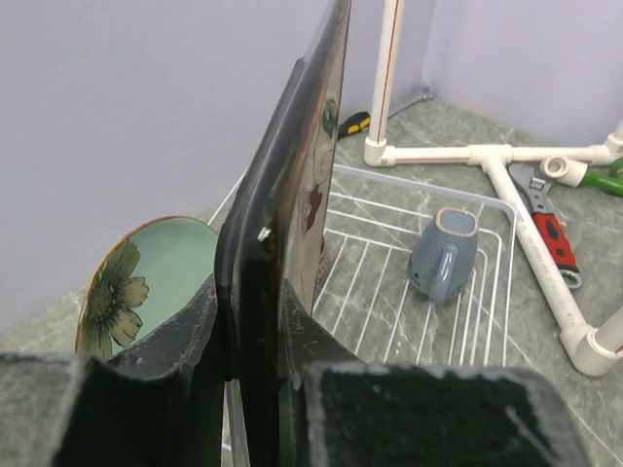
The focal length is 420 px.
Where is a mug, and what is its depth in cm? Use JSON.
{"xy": [443, 257], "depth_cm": 43.6}
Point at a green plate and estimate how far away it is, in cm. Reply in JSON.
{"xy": [153, 271], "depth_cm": 37.4}
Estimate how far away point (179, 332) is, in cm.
9.3
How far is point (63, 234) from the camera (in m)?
0.507
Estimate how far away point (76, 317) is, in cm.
52.4
